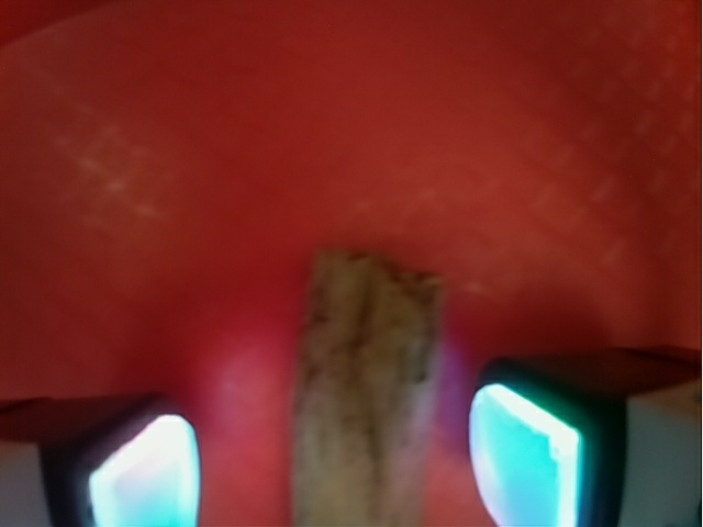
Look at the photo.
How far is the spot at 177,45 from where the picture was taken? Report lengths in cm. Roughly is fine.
8 centimeters
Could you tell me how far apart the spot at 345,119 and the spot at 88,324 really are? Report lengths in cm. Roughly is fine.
8 centimeters
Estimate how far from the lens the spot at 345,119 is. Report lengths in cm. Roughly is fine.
8 centimeters
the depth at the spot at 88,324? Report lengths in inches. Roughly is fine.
3 inches
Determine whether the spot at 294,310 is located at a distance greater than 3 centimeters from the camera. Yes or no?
yes
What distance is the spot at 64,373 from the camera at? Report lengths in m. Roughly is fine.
0.08 meters
